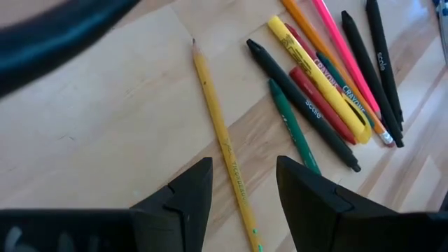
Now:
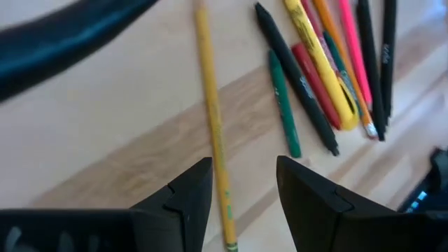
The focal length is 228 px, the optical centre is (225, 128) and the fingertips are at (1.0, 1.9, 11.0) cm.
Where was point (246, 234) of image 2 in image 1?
out of view
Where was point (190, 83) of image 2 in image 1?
[199, 126]
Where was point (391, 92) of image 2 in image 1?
[397, 97]
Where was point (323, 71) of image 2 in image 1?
[325, 90]
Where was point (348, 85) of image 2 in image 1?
[353, 98]
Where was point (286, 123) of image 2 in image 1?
[300, 147]
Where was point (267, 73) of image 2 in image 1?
[271, 101]
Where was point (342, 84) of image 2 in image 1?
[347, 98]
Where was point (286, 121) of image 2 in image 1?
[299, 145]
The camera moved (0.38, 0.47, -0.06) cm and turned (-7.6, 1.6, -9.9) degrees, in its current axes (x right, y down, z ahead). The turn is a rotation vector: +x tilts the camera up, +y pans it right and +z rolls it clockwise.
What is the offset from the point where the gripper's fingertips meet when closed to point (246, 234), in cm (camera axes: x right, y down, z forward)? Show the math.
In image 1: out of view, so can't triangulate
Depth: about 17.5 cm
Right of the camera = (x - centre x) * depth / focal length = (246 - 225) * 17.5 / 228 = 1.6 cm
Down from the camera = (y - centre y) * depth / focal length = (234 - 128) * 17.5 / 228 = 8.1 cm
From the fingertips = (right, down, depth) - fingertips = (1.6, 8.1, 17.5) - (1.0, 1.9, 11.0) = (0.6, 6.2, 6.5) cm
Between the fingers? no
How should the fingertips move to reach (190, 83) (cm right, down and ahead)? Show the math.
In image 1: (199, 126)
Lens distortion: small
With the camera's turn undone = (199, 126) rotated by (7.6, -1.6, 9.9) degrees = (196, 91)
Shift in y = 91 - 83 = 8 px, too small to triangulate
Depth: about 14.4 cm
Right of the camera = (x - centre x) * depth / focal length = (190 - 225) * 14.4 / 228 = -2.2 cm
Down from the camera = (y - centre y) * depth / focal length = (83 - 128) * 14.4 / 228 = -2.8 cm
From the fingertips = (right, down, depth) - fingertips = (-2.2, -2.8, 14.4) - (1.0, 1.9, 11.0) = (-3.2, -4.7, 3.4) cm
Between the fingers? no
